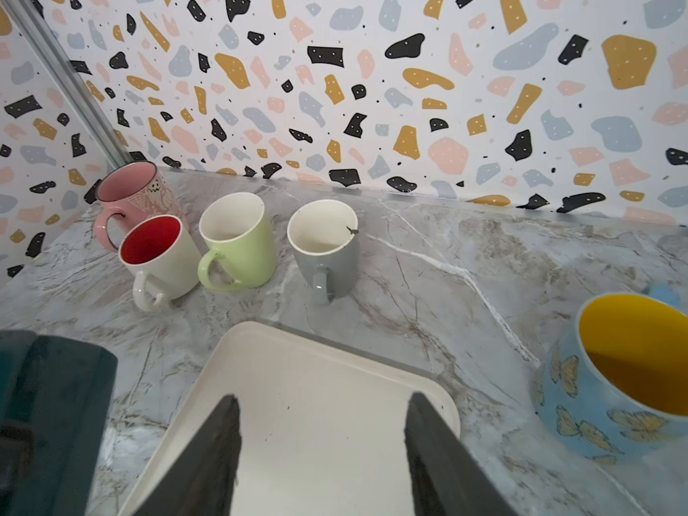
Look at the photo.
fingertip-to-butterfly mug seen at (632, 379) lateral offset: 26.1cm to the right
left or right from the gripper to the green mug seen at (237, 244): left
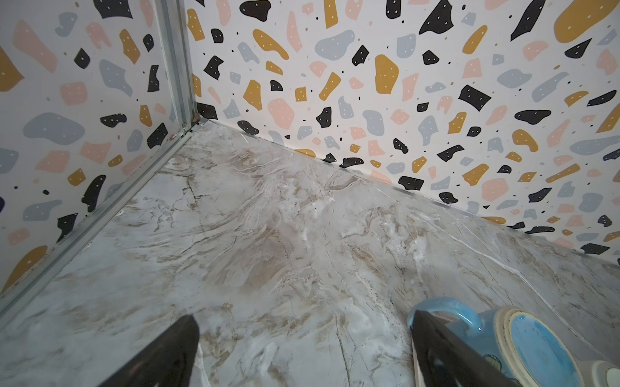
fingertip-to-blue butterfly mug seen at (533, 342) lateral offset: 21.9cm to the right
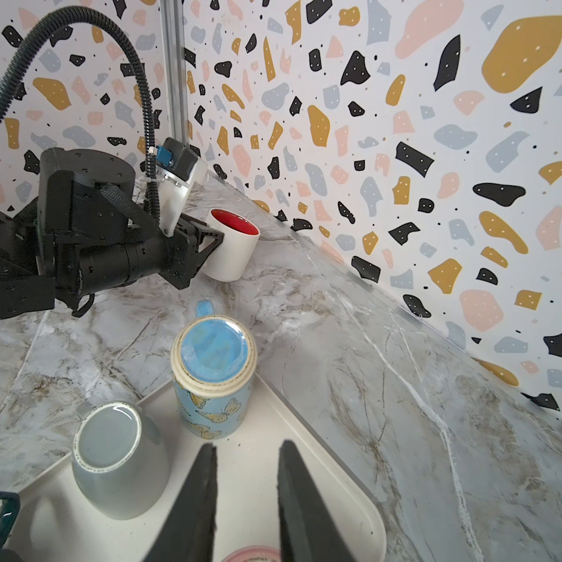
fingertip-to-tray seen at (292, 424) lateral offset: 5.0cm to the right
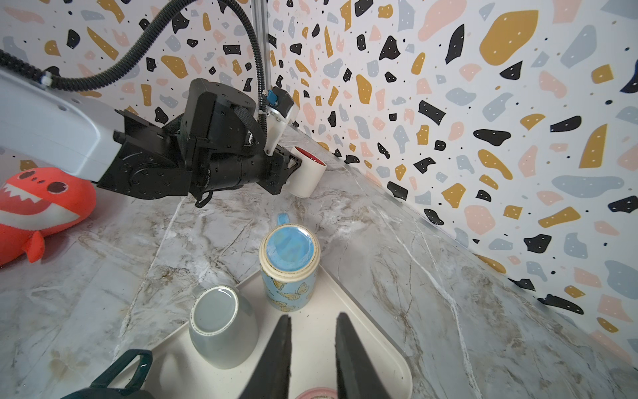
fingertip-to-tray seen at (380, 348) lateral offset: 9.8cm to the right
